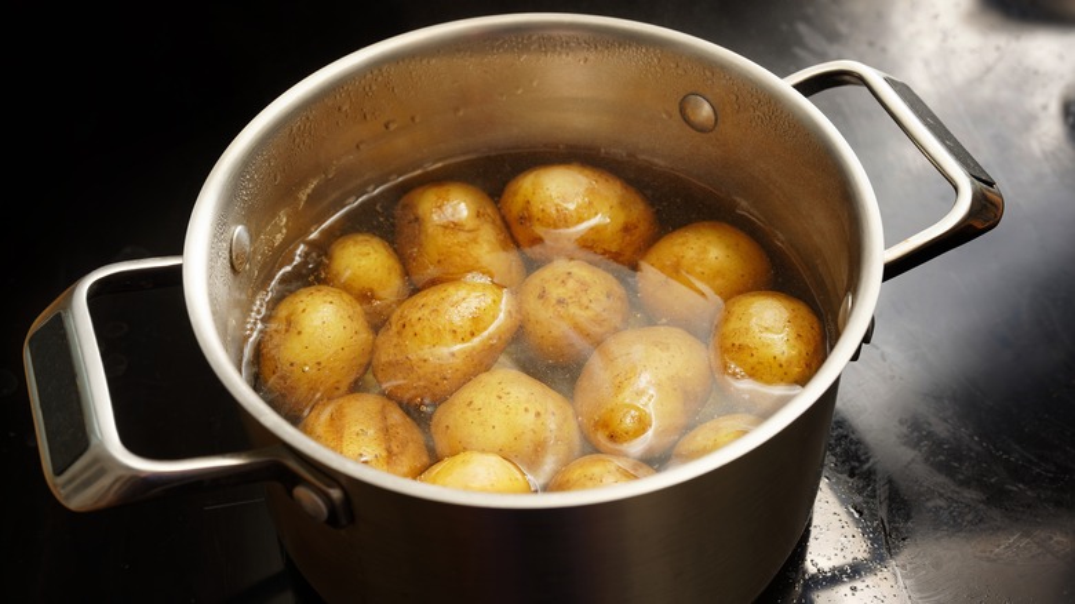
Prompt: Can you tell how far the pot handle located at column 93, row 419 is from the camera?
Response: Approximately 0.497m

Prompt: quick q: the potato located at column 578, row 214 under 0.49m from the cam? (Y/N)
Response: N

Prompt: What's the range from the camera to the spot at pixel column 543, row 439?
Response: Approximately 0.571m

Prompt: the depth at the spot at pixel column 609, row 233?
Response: Approximately 0.653m

